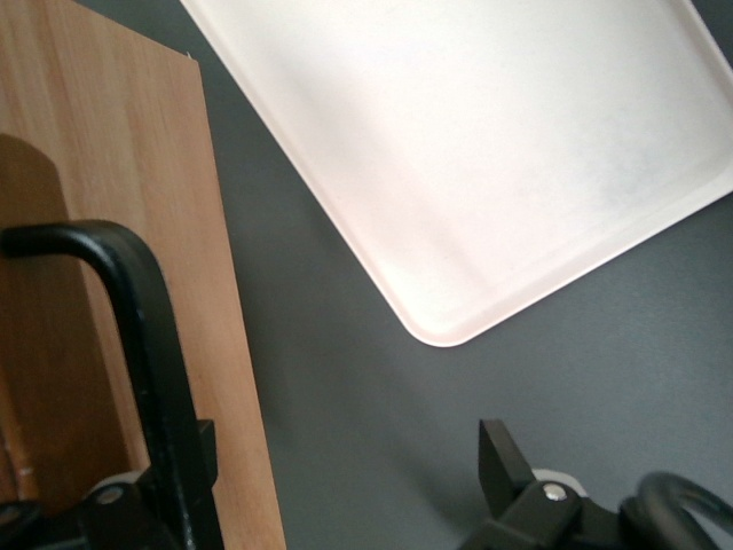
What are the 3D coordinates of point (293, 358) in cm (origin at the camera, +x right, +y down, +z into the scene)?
(-6.9, 7.3, 39.0)

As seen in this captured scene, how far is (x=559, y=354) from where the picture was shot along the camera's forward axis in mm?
340

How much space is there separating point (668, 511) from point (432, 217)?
265mm

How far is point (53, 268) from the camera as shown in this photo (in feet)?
0.389

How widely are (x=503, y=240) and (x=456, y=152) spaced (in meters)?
0.073

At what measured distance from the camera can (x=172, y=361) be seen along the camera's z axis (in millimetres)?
103

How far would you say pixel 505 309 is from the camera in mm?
338

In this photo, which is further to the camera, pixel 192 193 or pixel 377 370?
pixel 377 370

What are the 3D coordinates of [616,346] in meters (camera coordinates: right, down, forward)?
(0.184, 0.054, 0.330)

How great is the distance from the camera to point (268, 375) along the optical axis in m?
0.400

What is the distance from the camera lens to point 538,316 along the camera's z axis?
0.337 metres

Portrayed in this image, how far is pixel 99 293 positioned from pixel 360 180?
0.234 meters

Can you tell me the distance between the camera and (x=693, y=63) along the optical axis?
280 millimetres

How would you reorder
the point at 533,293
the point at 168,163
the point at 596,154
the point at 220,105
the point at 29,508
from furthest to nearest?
the point at 220,105 > the point at 533,293 > the point at 596,154 > the point at 168,163 > the point at 29,508

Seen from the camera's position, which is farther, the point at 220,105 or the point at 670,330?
the point at 220,105

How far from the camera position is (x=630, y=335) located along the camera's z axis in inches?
12.84

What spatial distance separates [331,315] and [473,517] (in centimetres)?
22.0

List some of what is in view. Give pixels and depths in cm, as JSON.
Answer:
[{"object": "thin black handle", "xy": [143, 331], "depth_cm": 9.5}, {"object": "pale tray", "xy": [481, 148], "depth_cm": 31.7}]
